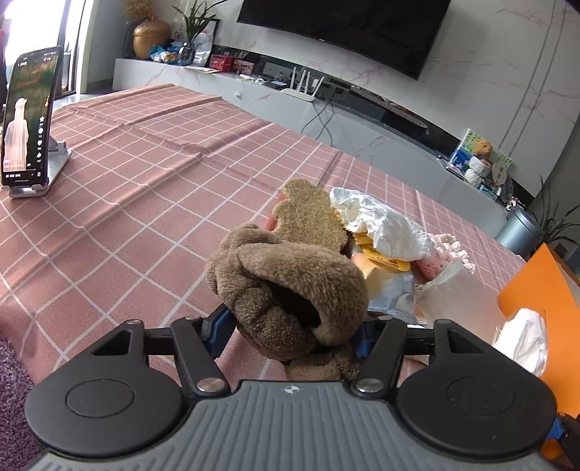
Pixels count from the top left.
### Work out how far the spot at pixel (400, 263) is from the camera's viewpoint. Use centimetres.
About 23.5 cm.

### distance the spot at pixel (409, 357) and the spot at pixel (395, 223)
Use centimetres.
About 12.1 cm.

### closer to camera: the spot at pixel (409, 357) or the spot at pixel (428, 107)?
The spot at pixel (409, 357).

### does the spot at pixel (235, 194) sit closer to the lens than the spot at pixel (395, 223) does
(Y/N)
N.

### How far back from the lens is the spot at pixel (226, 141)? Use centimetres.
About 42.1 cm.

